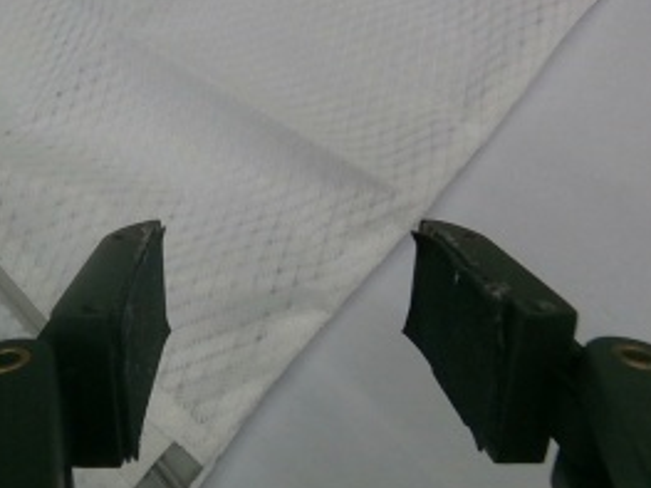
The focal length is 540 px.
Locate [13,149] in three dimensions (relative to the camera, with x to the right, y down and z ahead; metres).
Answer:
(-0.114, -0.035, 0.184)

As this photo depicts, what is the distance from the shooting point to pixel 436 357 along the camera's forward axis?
0.09m

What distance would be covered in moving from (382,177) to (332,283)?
0.145 feet

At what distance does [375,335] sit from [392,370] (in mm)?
11

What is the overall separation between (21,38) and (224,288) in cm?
15.0

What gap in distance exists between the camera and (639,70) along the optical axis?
0.716ft

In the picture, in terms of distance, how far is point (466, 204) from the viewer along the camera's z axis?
0.19 m

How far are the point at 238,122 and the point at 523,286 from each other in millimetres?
142

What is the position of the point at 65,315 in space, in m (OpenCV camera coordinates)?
(-0.035, 0.010, 0.068)

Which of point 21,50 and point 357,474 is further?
point 21,50

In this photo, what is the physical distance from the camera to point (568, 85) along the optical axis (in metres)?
0.21

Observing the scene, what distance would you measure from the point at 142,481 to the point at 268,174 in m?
0.10

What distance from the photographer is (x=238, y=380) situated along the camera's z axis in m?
0.15

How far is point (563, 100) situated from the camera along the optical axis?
0.21 metres

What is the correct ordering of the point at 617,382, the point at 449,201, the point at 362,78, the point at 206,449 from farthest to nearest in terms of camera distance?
the point at 362,78, the point at 449,201, the point at 206,449, the point at 617,382

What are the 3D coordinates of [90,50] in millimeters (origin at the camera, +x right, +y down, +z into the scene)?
(-97, -80, 212)

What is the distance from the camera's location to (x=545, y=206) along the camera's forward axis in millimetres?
188

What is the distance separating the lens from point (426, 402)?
0.15 m

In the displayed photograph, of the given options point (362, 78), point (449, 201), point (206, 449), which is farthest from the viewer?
point (362, 78)

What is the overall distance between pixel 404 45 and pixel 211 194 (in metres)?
0.10

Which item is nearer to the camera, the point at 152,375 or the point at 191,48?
the point at 152,375

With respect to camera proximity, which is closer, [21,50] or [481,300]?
[481,300]

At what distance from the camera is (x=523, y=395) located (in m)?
0.08
